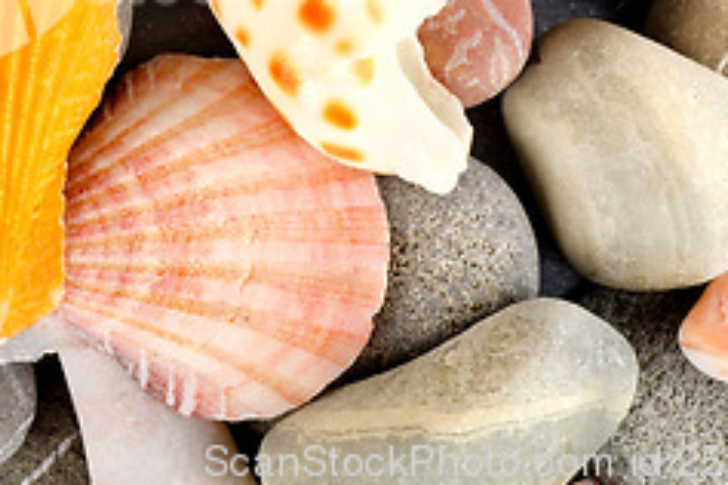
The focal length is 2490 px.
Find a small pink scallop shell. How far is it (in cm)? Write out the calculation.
Position in the image: (219, 244)
Edge pixels: (127, 78), (305, 400)
Size in the image = sqrt((305 - 127)^2 + (400 - 78)^2) = 368 px
Real size ≈ 4.2 cm
Distance from the camera = focal length * real size / size in the image = 2490 * 4.2 / 368 = 28.4 cm
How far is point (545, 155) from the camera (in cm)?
29.1
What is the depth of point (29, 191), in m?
0.267
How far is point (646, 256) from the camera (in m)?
0.286
